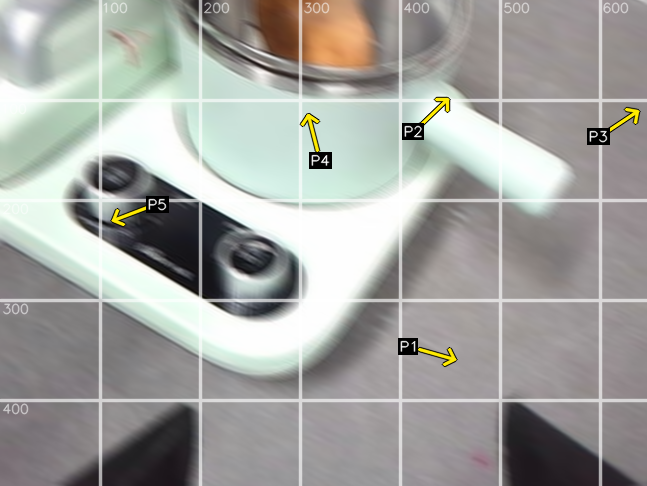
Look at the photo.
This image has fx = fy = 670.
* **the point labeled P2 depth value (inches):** 14
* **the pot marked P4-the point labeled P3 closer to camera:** pot marked P4
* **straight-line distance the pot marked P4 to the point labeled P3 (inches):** 15
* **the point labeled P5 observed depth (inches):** 14
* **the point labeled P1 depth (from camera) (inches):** 16
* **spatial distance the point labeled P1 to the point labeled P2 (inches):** 6
